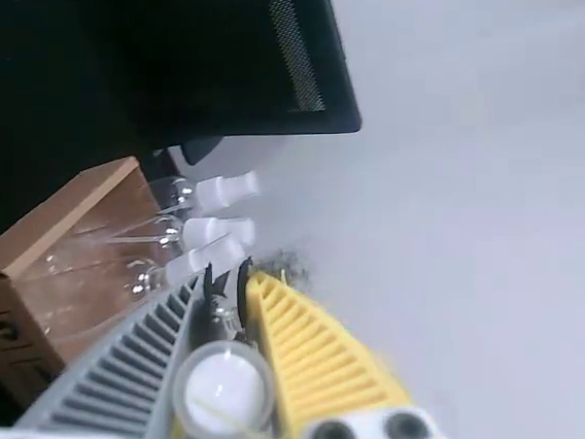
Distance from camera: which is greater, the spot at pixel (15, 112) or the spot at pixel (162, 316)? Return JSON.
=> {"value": "spot at pixel (15, 112)"}
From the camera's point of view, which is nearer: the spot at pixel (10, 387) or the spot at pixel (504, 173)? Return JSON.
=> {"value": "spot at pixel (10, 387)"}
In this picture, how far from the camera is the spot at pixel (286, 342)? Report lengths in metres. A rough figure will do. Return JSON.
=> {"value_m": 0.10}
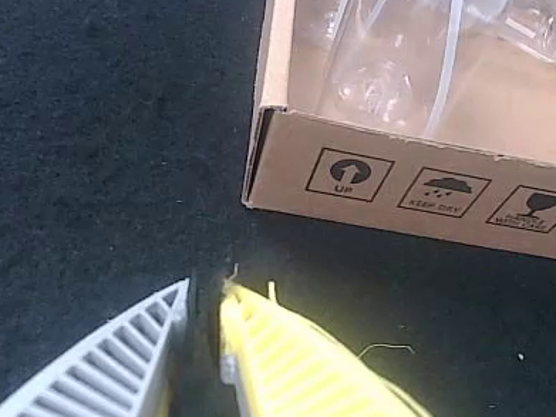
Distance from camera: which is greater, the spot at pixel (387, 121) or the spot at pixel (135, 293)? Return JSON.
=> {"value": "spot at pixel (387, 121)"}
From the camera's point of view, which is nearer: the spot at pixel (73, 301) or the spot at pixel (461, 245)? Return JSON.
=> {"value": "spot at pixel (73, 301)"}
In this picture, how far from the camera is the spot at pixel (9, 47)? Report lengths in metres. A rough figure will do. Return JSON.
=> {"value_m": 0.24}
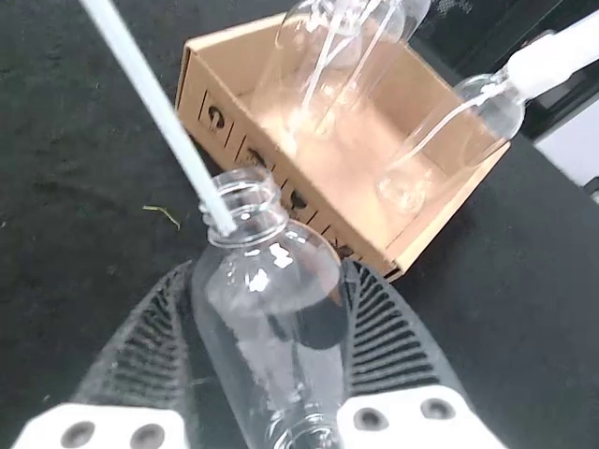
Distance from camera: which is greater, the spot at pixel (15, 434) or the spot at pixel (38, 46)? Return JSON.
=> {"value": "spot at pixel (38, 46)"}
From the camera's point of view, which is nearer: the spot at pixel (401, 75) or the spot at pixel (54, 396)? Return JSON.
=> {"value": "spot at pixel (54, 396)"}
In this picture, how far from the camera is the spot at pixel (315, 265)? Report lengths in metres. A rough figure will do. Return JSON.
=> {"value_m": 0.13}
